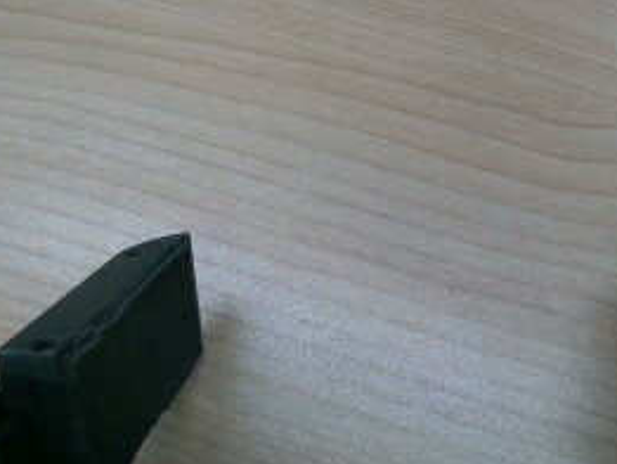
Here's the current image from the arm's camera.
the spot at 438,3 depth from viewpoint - 14.0 centimeters
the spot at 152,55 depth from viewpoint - 14.4 centimeters
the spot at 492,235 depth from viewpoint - 11.1 centimeters
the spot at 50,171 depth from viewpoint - 13.2 centimeters
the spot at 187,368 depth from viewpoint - 9.6 centimeters
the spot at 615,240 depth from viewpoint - 10.7 centimeters
